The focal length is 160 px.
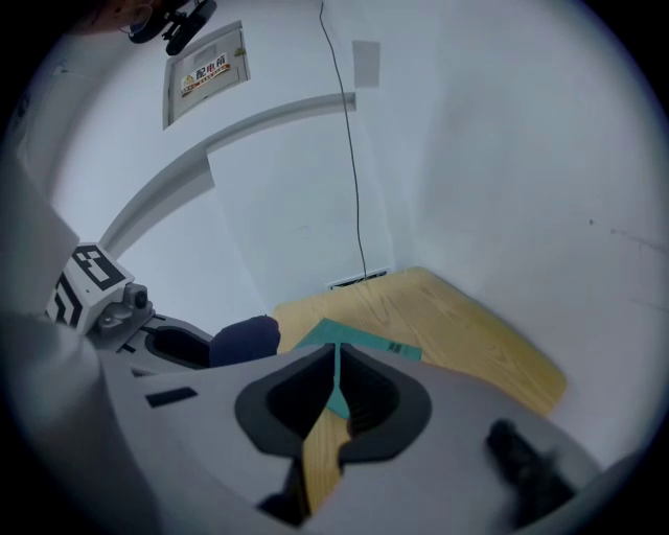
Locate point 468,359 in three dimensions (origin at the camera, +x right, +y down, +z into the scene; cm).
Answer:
(26.5, 18.8, 23.4)

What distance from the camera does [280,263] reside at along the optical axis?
693 mm

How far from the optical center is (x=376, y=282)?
59.0 centimetres

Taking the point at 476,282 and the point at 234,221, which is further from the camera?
the point at 234,221

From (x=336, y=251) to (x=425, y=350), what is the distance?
0.524 m

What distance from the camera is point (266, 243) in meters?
0.653

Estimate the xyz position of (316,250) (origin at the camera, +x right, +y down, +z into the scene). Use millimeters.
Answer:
(-92, -71, 693)

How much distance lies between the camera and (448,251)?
17.47 inches

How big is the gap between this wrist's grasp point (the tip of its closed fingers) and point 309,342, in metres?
0.277

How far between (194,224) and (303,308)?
76.6 cm

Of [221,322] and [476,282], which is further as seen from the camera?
[221,322]

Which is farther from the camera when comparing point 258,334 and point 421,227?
point 421,227

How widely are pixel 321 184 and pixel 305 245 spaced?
264 mm

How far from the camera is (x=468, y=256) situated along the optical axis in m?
0.366

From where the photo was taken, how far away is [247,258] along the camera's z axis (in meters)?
0.664

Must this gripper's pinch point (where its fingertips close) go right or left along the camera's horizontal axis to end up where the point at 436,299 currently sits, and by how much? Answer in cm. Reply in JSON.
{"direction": "right", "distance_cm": 30.4}

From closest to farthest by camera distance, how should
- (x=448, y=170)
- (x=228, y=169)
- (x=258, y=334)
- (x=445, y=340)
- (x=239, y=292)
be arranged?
(x=258, y=334)
(x=445, y=340)
(x=448, y=170)
(x=228, y=169)
(x=239, y=292)

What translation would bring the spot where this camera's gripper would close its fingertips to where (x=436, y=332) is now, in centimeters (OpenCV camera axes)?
(24.2, 10.4, 21.4)

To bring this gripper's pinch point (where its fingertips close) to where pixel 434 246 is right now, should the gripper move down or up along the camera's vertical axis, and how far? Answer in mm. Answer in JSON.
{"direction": "up", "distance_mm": 126}

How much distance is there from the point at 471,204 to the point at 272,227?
0.692 meters

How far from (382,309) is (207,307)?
1.063m

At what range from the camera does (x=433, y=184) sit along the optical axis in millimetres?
418

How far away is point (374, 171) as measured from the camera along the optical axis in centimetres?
60.0

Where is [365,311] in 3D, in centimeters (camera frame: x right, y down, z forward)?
(8.4, 13.6, 45.5)

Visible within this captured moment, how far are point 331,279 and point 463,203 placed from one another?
0.597 metres

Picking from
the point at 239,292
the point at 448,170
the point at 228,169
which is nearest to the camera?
the point at 448,170

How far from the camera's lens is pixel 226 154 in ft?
1.622
